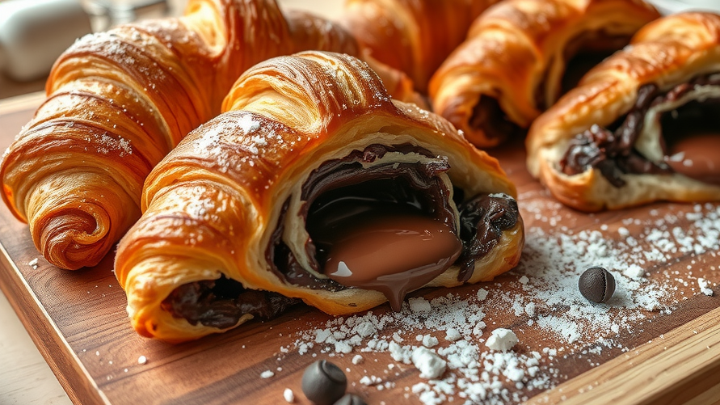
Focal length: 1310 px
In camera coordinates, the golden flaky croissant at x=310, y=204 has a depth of 0.443 m.
